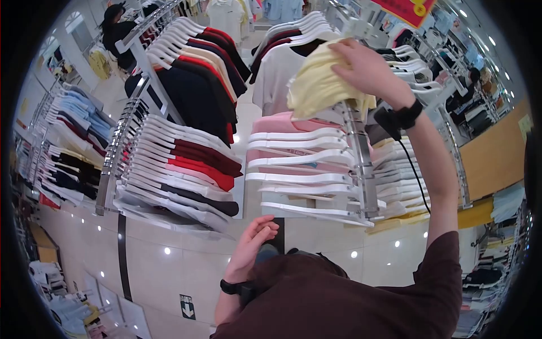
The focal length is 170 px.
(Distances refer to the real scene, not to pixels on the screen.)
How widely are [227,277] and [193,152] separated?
1.231 feet

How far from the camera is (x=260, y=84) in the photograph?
616 mm

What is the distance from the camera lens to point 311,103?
417 mm

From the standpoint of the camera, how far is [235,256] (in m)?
0.370

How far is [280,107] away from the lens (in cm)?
70.9

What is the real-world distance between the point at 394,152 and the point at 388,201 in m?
0.192

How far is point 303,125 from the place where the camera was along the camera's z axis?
55.0cm

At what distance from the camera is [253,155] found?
2.505 ft

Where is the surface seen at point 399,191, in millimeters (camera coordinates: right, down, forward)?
(461, 70, 515)

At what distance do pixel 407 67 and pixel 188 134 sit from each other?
0.936 meters

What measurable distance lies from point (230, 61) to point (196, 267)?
1746mm

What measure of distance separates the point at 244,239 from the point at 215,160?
29.2 centimetres

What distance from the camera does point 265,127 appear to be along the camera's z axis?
57.1cm

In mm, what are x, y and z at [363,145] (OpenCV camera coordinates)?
(174, -52, 302)

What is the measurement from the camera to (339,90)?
0.332m

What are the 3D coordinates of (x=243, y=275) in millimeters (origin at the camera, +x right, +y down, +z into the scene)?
(-77, 258, 373)

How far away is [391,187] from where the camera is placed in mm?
540

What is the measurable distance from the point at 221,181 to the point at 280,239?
1.068m
